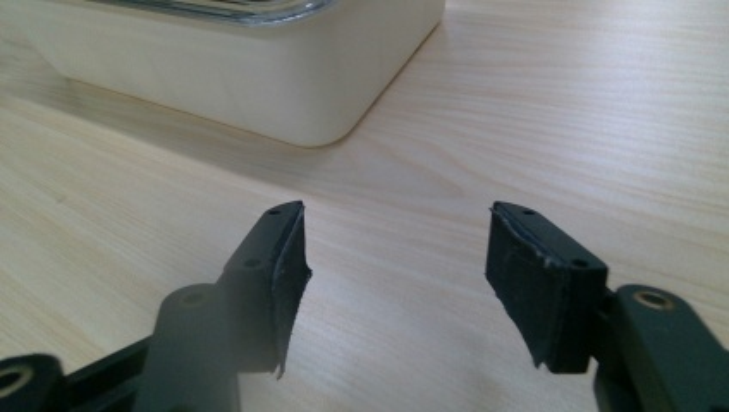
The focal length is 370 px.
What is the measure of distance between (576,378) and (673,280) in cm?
5.9

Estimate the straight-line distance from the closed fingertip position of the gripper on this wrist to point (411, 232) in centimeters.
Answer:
5.6

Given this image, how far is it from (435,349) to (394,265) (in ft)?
0.12

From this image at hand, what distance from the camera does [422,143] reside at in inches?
7.95

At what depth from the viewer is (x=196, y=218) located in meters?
0.19

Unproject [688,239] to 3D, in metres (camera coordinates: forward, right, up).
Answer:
(0.147, 0.129, -0.013)

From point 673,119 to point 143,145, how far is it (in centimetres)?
30.0

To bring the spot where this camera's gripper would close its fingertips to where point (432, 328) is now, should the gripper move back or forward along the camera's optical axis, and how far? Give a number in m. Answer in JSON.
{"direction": "forward", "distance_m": 0.026}

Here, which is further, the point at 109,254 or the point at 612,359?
the point at 109,254

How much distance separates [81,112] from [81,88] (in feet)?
0.13

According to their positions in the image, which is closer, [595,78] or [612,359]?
[612,359]

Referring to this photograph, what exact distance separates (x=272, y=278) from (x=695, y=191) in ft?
0.61

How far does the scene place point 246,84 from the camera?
18.4 centimetres

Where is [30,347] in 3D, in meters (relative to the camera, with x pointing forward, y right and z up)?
(0.156, -0.140, -0.059)

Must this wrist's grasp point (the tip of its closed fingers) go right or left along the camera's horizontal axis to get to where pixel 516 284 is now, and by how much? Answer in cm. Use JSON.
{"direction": "right", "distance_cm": 2.7}

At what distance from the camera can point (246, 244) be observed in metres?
0.08

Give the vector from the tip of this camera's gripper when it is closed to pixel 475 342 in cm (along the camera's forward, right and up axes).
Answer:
(2.1, 3.1, -4.0)

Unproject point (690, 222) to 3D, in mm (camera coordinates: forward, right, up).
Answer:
(152, 134, -6)

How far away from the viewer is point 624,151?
7.07 inches

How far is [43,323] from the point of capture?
162 millimetres

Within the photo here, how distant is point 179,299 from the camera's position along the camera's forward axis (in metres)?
0.07

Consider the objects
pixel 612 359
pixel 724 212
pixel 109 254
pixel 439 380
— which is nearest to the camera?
pixel 612 359

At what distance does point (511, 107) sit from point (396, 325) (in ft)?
0.47

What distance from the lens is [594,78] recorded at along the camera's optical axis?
21.8cm

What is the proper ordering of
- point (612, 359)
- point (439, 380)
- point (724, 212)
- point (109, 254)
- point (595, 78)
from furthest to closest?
point (595, 78) > point (109, 254) > point (724, 212) > point (439, 380) > point (612, 359)

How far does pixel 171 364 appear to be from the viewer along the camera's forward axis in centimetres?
5.3
